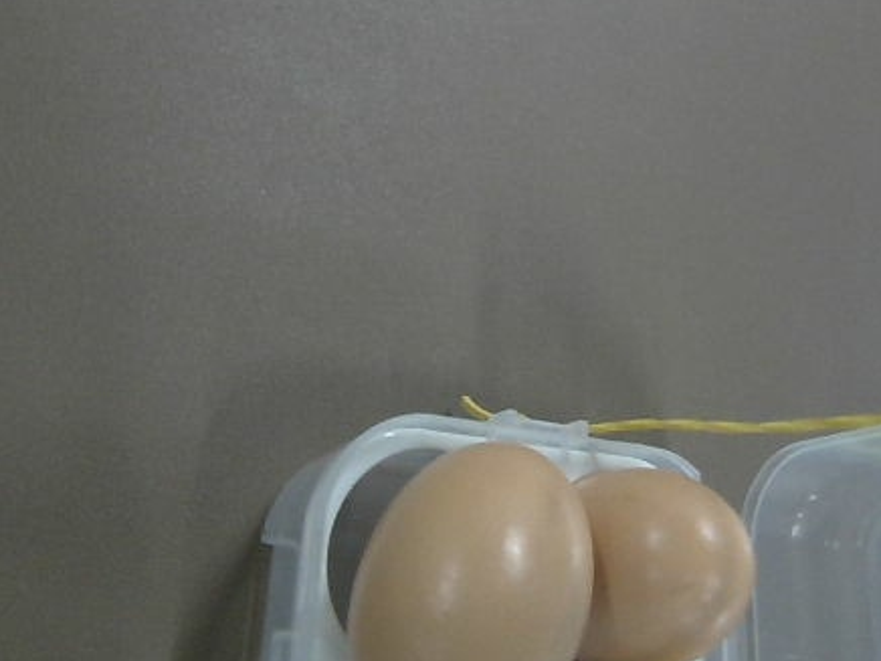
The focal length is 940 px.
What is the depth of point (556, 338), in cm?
26.0
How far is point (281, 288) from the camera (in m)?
0.22
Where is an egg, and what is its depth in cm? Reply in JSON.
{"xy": [473, 581], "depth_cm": 15.8}
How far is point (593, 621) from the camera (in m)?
0.19
